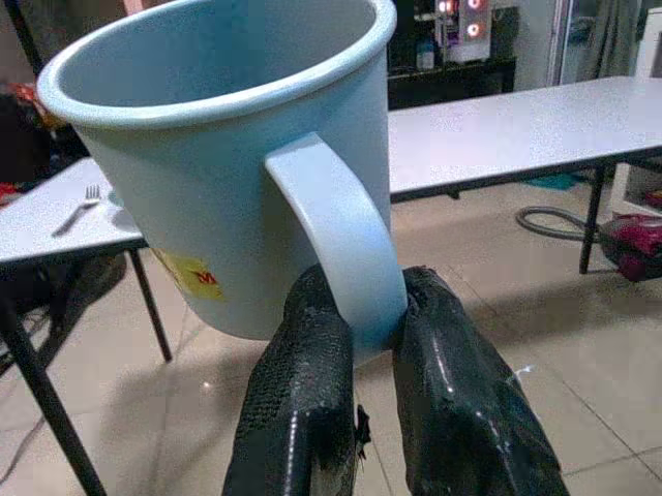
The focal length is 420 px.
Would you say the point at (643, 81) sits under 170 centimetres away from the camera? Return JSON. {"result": true}
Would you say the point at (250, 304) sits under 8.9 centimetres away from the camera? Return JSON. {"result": false}
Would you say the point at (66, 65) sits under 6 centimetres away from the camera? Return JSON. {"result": false}
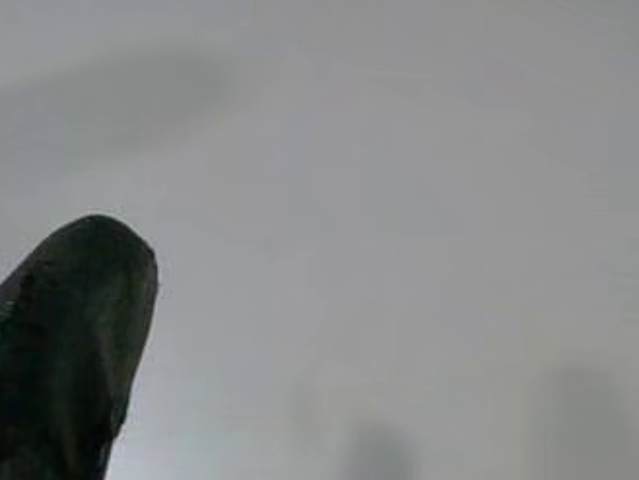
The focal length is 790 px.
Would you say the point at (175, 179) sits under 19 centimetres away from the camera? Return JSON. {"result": false}
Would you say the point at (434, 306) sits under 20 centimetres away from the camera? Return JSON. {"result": false}
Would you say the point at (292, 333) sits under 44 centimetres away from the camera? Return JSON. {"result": true}
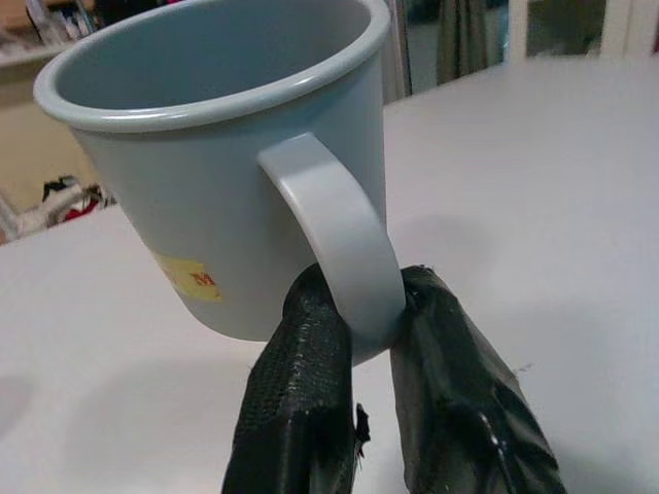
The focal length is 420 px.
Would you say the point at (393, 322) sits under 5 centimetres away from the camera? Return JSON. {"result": false}
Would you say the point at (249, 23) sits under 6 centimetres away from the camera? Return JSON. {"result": false}
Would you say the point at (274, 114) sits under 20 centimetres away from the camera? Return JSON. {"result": true}
